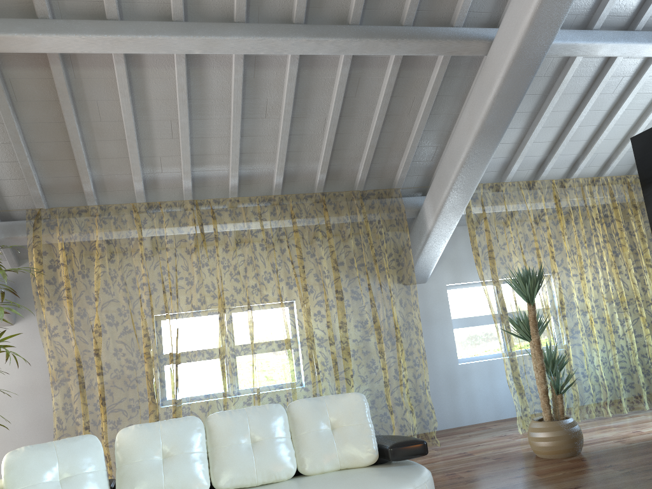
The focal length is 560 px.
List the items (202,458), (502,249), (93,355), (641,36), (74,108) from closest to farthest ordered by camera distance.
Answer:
(202,458)
(74,108)
(641,36)
(93,355)
(502,249)

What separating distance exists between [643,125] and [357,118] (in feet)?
10.4

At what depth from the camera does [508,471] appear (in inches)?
167

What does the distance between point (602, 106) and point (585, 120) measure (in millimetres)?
207

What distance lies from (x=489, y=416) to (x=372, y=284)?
4876mm

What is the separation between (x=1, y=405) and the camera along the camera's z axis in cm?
535

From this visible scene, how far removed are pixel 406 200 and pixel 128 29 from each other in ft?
10.7

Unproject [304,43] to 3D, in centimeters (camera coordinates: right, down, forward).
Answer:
(-16, -144, 404)

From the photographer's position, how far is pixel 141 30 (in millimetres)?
3773

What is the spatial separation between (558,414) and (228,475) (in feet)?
9.45

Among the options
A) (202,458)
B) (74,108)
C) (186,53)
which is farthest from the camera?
(74,108)

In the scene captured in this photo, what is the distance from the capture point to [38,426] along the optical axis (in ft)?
17.7

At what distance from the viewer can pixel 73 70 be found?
4.12m

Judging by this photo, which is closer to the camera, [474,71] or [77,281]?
[474,71]

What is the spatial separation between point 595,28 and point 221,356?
12240mm

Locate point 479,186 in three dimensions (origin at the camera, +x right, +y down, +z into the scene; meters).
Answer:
(3.25, -1.23, 11.93)

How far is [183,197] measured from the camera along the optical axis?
542 centimetres

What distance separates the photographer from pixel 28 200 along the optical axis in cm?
502

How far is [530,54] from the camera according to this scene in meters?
4.16

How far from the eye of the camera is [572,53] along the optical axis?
466cm

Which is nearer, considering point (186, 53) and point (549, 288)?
point (186, 53)

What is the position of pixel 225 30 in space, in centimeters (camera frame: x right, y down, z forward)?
(-70, -149, 393)

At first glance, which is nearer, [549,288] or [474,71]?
[474,71]
